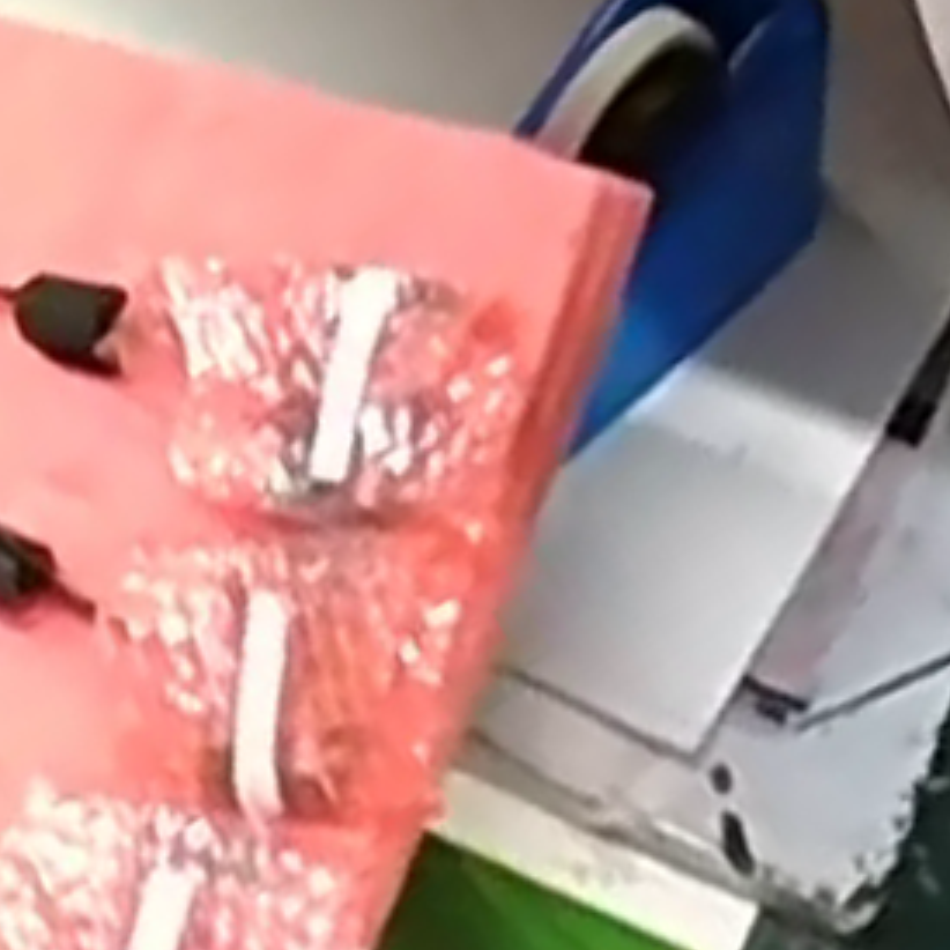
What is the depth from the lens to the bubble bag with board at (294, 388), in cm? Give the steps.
Edges: (123, 372), (521, 372)
Real size across the line of sight: about 10.5 cm
Size in pixels = 521 - 123 = 398 px
Focal length: about 2450 px
Distance = focal length * real size / size in pixels = 2450 * 10.5 / 398 = 64.6 cm
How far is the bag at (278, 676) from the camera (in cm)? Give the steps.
Edges: (108, 624), (492, 624)
Real size across the line of sight: about 9.9 cm
Size in pixels = 492 - 108 = 384 px
Distance = focal length * real size / size in pixels = 2450 * 9.9 / 384 = 63.2 cm
